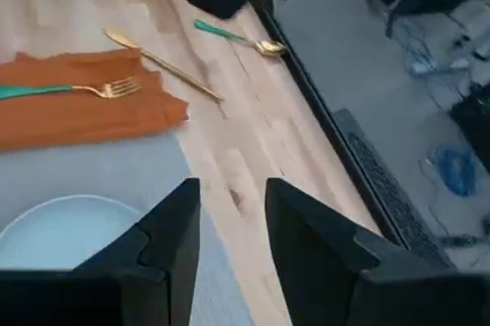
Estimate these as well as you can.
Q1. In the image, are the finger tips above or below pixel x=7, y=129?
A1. Below

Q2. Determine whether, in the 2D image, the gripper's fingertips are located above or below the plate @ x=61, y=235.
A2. Above

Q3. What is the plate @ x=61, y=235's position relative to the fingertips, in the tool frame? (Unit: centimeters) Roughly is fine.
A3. Left 16 centimetres; down 19 centimetres; forward 24 centimetres

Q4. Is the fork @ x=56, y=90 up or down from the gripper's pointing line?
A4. Down

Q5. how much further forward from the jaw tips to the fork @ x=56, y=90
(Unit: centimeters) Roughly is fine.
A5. 35 centimetres

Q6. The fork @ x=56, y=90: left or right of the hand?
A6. Left

